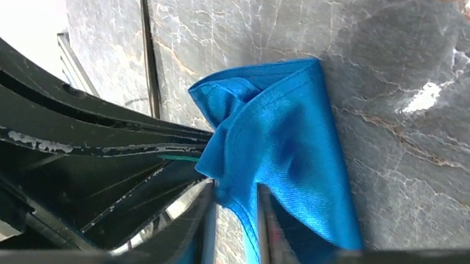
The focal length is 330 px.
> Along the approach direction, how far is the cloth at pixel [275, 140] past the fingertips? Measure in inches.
0.6 in
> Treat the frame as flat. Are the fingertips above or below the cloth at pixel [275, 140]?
below
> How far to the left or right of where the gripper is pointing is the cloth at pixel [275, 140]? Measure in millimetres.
17 mm to the right
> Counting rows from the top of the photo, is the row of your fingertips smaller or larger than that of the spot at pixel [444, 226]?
smaller
